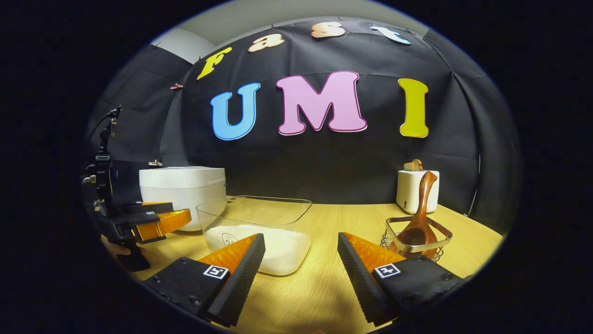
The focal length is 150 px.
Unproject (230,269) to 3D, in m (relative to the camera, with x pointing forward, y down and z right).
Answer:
(0.072, 0.075, -0.046)

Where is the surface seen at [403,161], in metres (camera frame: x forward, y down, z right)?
(0.507, -0.049, 0.438)

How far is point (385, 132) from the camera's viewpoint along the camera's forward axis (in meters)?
0.50

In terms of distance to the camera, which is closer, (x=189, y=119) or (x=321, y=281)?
(x=321, y=281)

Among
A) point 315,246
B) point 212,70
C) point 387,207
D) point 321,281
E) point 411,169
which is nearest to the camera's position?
point 321,281

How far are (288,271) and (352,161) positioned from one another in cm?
49.8

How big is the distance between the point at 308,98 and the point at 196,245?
672 mm

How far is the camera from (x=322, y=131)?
0.56 meters

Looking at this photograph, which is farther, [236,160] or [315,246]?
[236,160]

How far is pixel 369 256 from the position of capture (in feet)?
0.29

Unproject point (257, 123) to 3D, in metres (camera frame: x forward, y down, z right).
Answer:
(0.605, -0.241, -0.180)

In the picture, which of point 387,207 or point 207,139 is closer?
point 387,207

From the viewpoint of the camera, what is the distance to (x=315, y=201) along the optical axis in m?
0.65

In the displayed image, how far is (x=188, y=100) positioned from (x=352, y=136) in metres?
1.02

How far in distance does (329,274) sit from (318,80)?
70.0 cm

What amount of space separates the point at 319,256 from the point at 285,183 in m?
0.44

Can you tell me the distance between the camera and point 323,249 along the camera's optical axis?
28.1 centimetres

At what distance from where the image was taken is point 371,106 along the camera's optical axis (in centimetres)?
48.0

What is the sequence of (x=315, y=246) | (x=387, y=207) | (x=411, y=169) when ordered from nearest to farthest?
(x=315, y=246)
(x=411, y=169)
(x=387, y=207)

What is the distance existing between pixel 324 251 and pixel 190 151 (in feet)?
3.05

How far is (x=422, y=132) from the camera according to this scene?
17.38 inches

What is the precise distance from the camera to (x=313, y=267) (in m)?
0.21

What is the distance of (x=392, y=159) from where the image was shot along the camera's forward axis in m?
0.52
